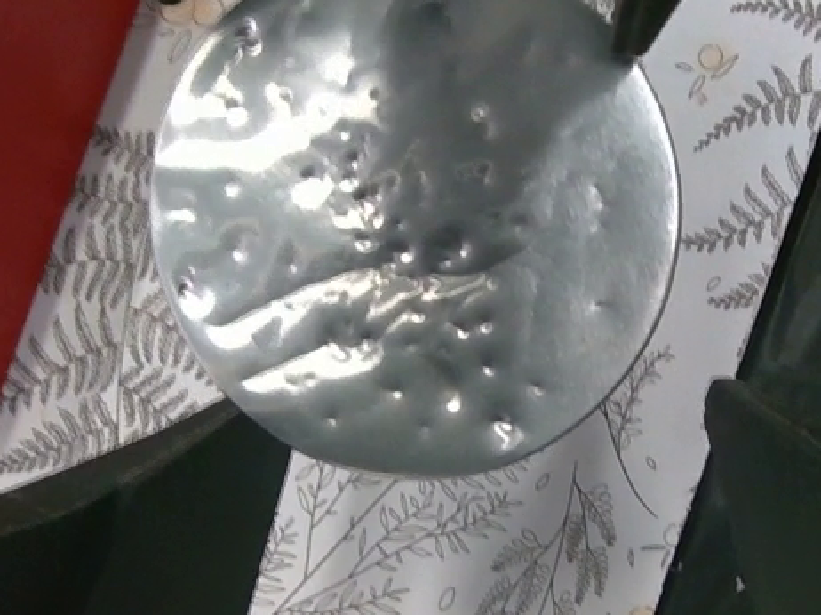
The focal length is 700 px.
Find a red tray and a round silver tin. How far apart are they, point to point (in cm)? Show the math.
Red tray: pixel (43, 13), depth ≈ 17.6 cm
Round silver tin: pixel (418, 203), depth ≈ 10.3 cm
Difference in the image plane ≈ 12.1 cm
Depth difference = 17.6 − 10.3 = 7.3 cm
Straight-line distance = √(difference in the image plane² + depth difference²) = √(12.1² + 7.3²) = 14.1 cm
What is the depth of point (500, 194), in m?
0.102
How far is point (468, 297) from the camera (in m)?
0.104
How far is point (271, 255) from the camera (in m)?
0.106
